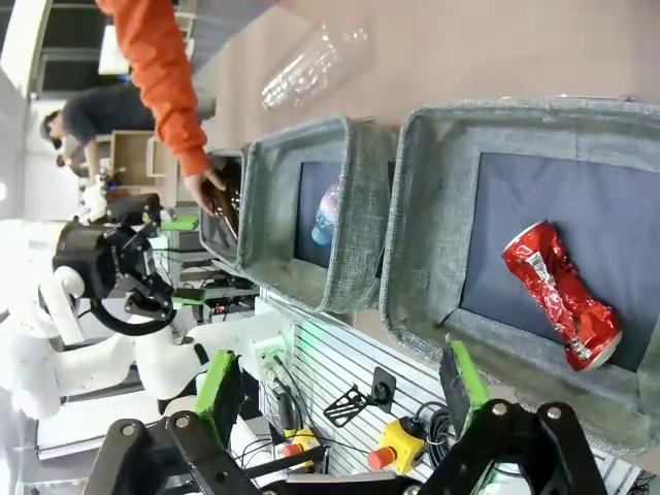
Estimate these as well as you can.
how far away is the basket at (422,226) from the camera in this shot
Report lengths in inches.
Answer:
The basket at (422,226) sits about 14.7 inches away.
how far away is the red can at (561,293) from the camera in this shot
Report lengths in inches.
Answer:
The red can at (561,293) sits about 9.9 inches away.
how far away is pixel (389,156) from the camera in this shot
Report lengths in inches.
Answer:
Pixel (389,156) sits about 15.7 inches away.
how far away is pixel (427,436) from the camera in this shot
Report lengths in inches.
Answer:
Pixel (427,436) sits about 22.9 inches away.
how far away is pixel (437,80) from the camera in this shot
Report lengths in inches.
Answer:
Pixel (437,80) sits about 15.1 inches away.
